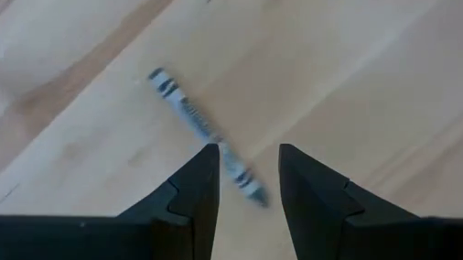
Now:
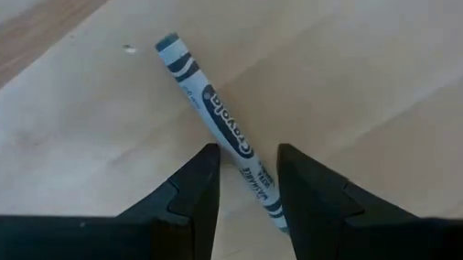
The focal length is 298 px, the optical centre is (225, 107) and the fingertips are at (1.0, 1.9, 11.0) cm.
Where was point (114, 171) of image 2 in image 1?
[131, 169]
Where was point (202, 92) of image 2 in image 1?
[180, 102]
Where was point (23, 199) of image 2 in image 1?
[70, 197]
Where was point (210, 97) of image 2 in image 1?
[186, 105]
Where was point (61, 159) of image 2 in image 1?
[94, 163]
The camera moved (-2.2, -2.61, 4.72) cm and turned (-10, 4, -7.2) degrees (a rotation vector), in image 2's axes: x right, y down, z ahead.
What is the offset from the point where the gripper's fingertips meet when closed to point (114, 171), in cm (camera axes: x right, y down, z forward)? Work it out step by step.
Match in image 1: (131, 169)
Lens distortion: small
With the camera's turn undone = (131, 169) rotated by (10, -4, 7.2) degrees = (106, 104)
Parallax in y = 104 - 171 = -67 px
Pixels from centre = 104 - 107 = -3 px
Depth = (focal length · move down - pixels from centre · move ahead) / parallax = (298 · (-2.61) - (-3) · 4.72) / (-67) = (-777.78 - (-14.16)) / (-67) = -763.62 / (-67) = 11.4 cm
Right of the camera = (x - centre x) · depth / focal length = (114 - 225) · 11.4 / 298 = -4.2 cm
Down from the camera = (y - centre y) · depth / focal length = (171 - 107) · 11.4 / 298 = 2.4 cm
Offset = (right, down, depth) - fingertips = (-4.2, 2.4, 11.4) - (1.0, 1.9, 11.0) = (-5.2, 0.5, 0.4) cm
Would closing now pinch that exact spot? no
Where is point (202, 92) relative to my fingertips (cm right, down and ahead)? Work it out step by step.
Match in image 1: (180, 102)
Lens distortion: small
With the camera's turn undone = (180, 102) rotated by (10, -4, 7.2) degrees = (162, 42)
Parallax in y = 42 - 92 = -50 px
Pixels from centre = 42 - 107 = -65 px
Depth = (focal length · move down - pixels from centre · move ahead) / parallax = (298 · (-2.61) - (-65) · 4.72) / (-50) = (-777.78 - (-306.8)) / (-50) = -470.98 / (-50) = 9.4 cm
Right of the camera = (x - centre x) · depth / focal length = (202 - 225) · 9.4 / 298 = -0.7 cm
Down from the camera = (y - centre y) · depth / focal length = (92 - 107) · 9.4 / 298 = -0.5 cm
Offset = (right, down, depth) - fingertips = (-0.7, -0.5, 9.4) - (1.0, 1.9, 11.0) = (-1.7, -2.4, -1.6) cm
Would closing now pinch that exact spot? no
